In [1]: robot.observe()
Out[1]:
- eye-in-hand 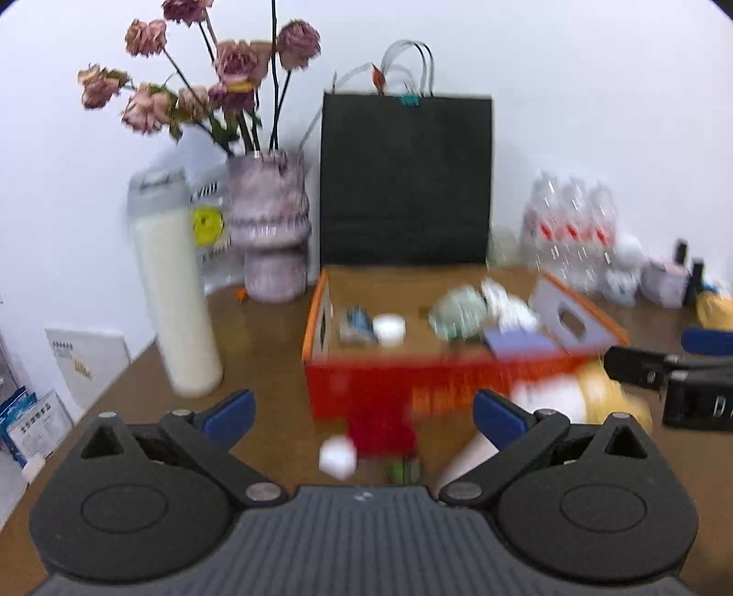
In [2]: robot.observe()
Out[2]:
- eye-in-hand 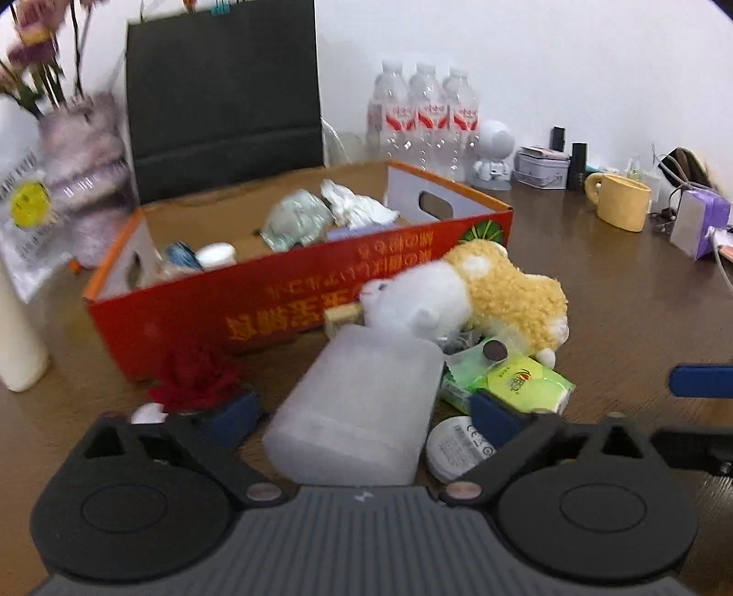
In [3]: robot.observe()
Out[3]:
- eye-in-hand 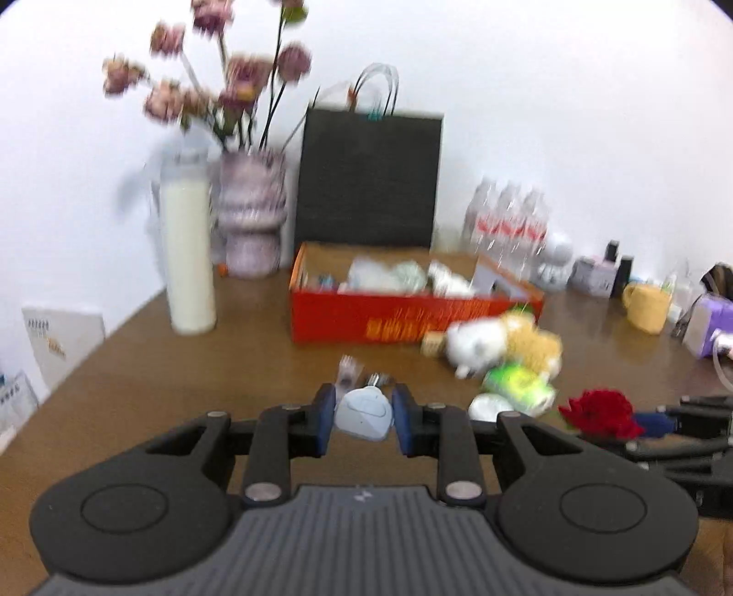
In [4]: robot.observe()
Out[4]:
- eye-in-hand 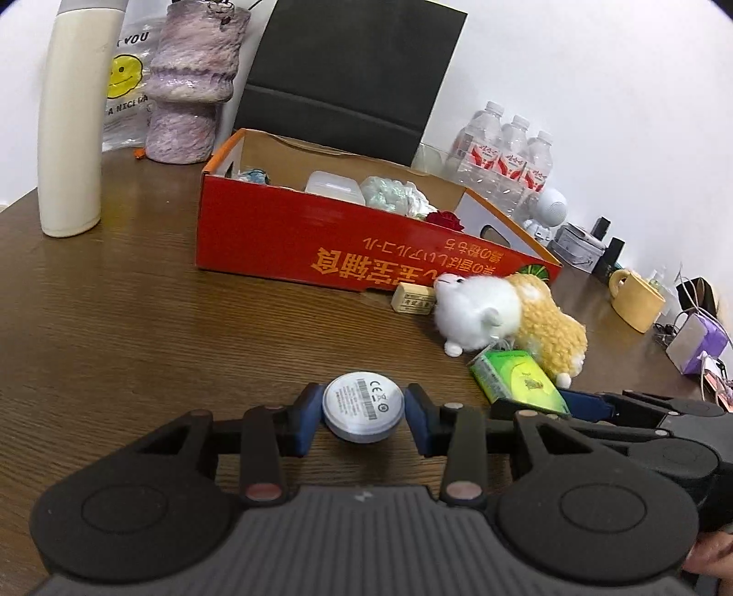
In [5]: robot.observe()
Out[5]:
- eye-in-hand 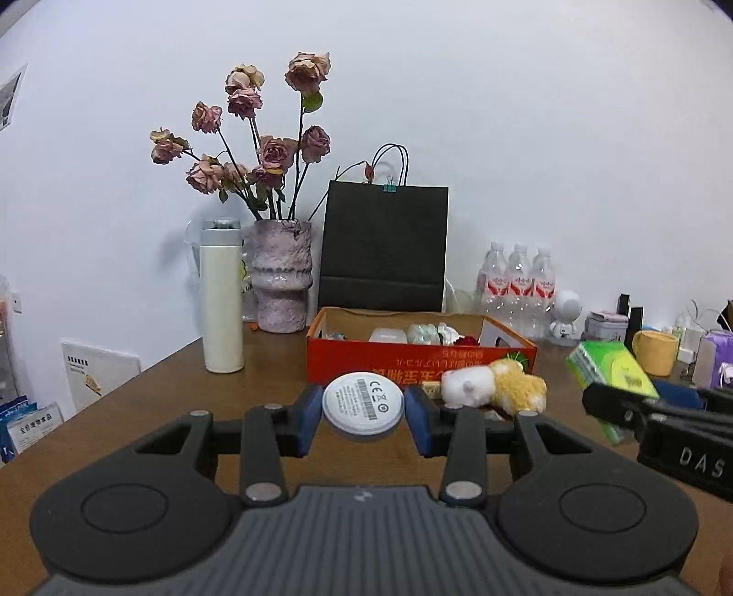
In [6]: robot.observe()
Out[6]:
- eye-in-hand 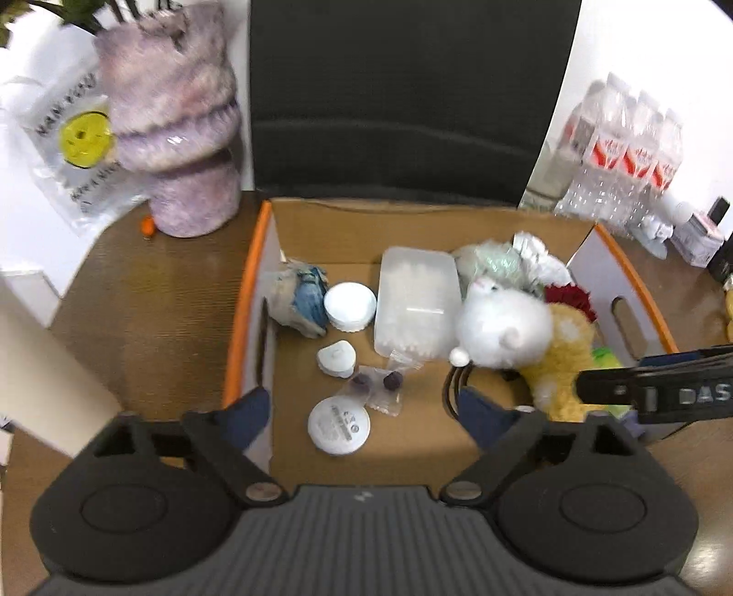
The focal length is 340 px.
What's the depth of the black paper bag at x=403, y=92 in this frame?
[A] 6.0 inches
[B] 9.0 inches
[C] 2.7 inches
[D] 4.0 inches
[B] 9.0 inches
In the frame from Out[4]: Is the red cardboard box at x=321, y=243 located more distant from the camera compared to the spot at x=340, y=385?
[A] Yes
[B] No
[A] Yes
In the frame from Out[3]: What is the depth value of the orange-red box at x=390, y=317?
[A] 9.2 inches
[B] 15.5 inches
[B] 15.5 inches
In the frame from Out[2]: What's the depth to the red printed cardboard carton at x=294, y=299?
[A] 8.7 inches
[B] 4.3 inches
[A] 8.7 inches
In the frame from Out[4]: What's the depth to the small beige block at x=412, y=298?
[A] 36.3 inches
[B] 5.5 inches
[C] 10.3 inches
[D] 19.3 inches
[C] 10.3 inches
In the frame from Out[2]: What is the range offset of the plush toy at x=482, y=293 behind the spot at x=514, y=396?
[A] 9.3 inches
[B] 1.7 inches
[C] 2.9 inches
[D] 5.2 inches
[B] 1.7 inches
